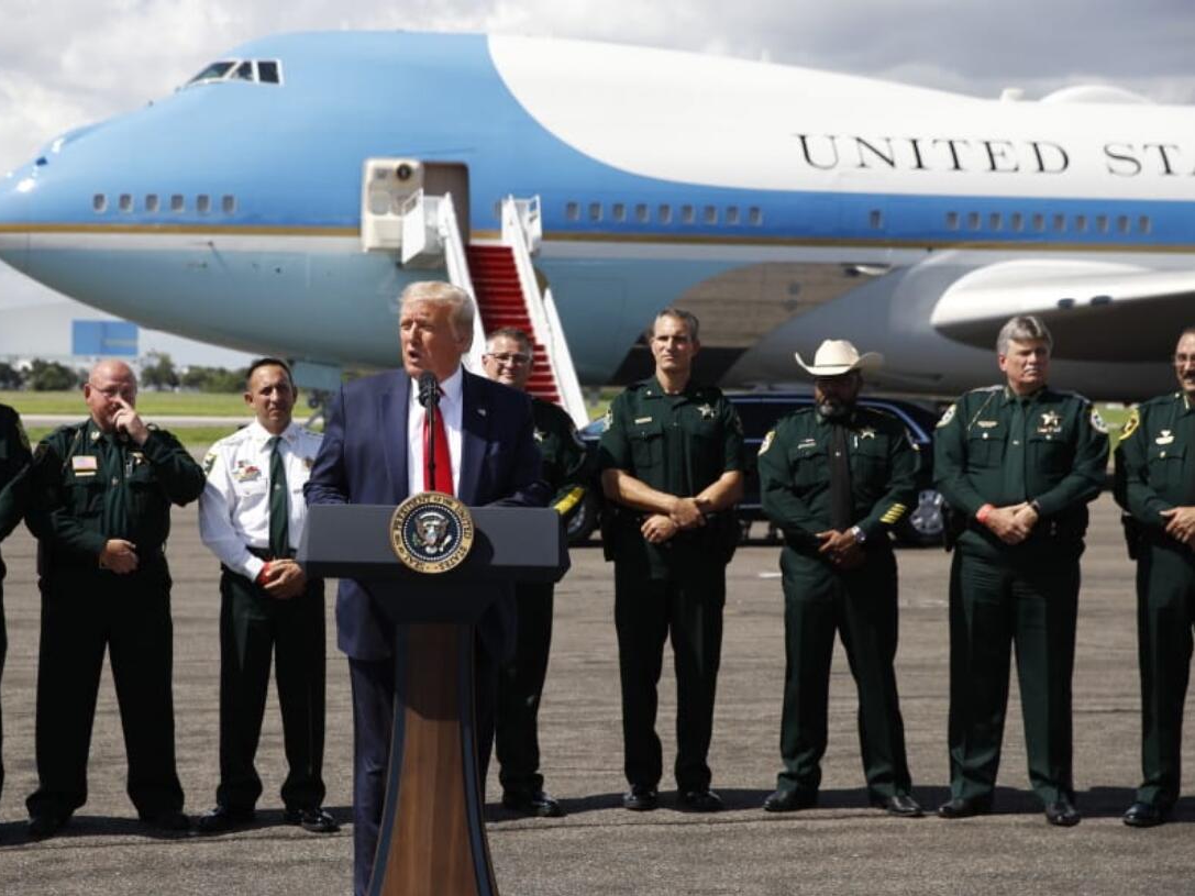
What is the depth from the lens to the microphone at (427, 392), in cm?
509.0
